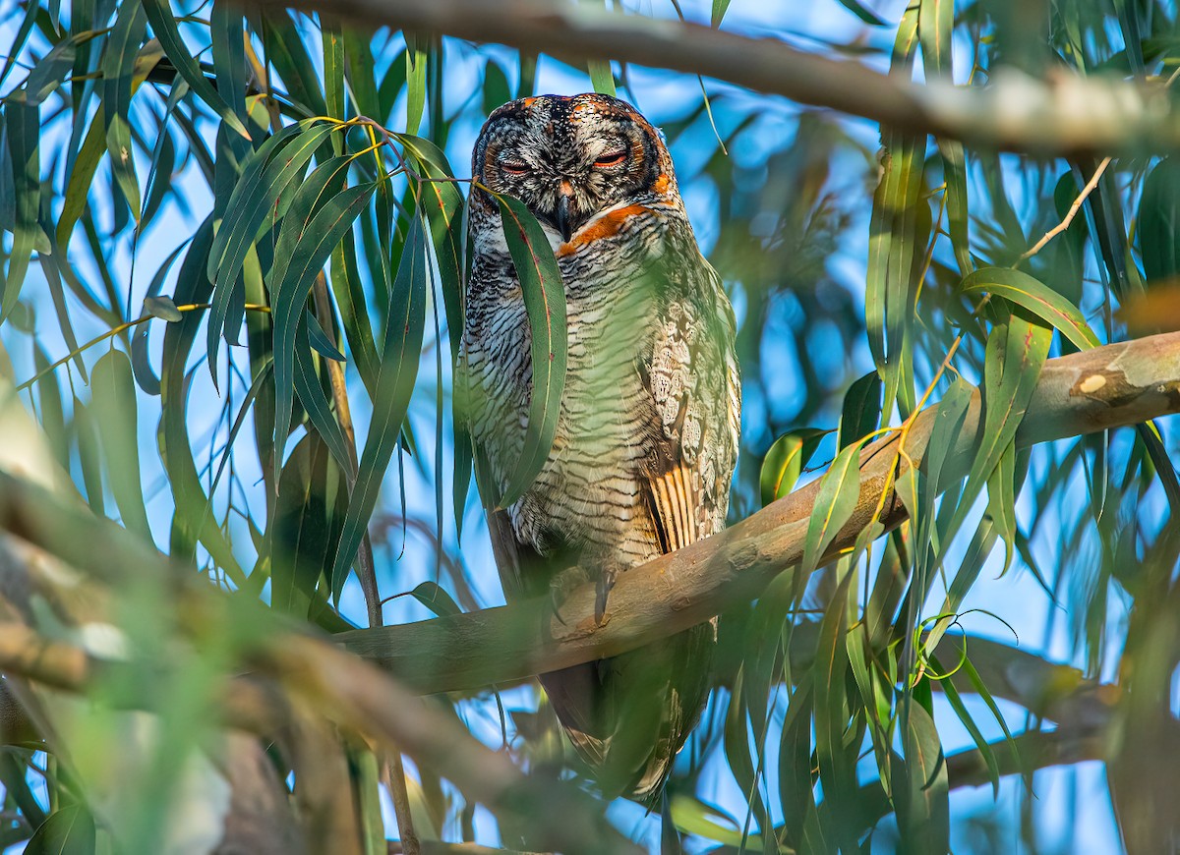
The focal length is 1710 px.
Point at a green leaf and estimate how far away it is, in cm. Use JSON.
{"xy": [388, 394], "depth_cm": 105.0}
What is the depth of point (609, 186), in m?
1.452
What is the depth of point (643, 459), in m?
1.366
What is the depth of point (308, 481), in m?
1.273
